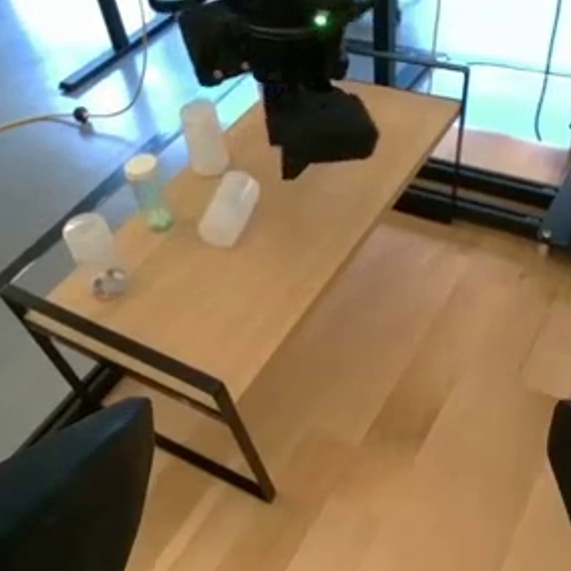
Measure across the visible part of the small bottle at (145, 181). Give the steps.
True size ≈ 6.5 cm
Opposite edges: (138, 155), (158, 229)
Apparent size = sqrt((158 - 138)^2 + (229 - 155)^2) = 77 px
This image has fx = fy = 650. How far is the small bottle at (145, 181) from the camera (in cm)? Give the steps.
Distance = focal length * true size / apparent size = 650 * 6.5 / 77 = 54.9 cm
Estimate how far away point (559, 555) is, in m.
0.478
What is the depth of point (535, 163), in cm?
77.8
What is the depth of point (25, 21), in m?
3.435
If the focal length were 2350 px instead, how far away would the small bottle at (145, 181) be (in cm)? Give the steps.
Distance = focal length * true size / apparent size = 2350 * 6.5 / 77 = 198.4 cm
